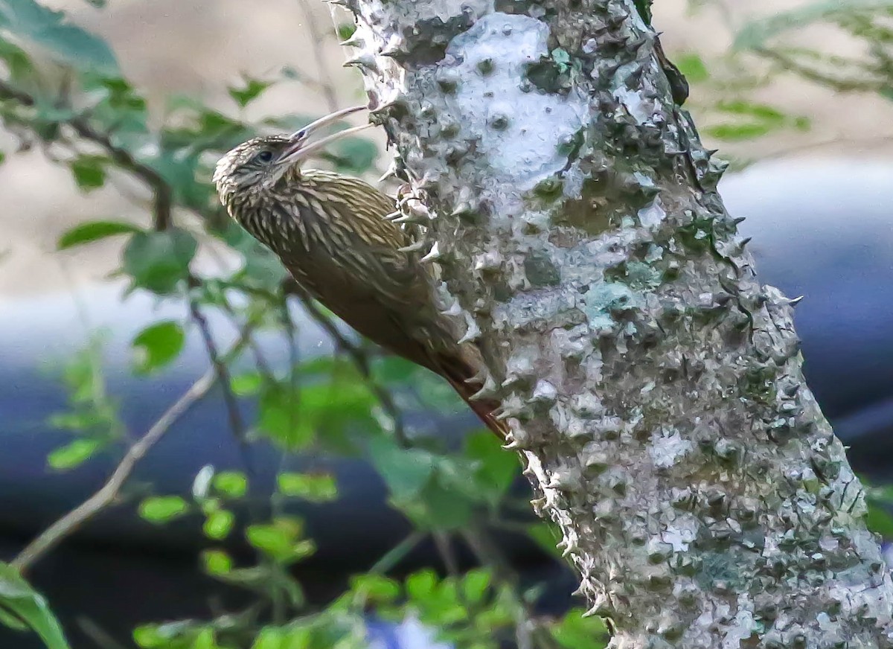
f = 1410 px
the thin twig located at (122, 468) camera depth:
26 inches
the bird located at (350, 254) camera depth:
24 inches
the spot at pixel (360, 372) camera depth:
24 inches
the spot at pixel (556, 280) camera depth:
16 inches
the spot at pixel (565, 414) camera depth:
16 inches
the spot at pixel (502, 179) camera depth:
16 inches
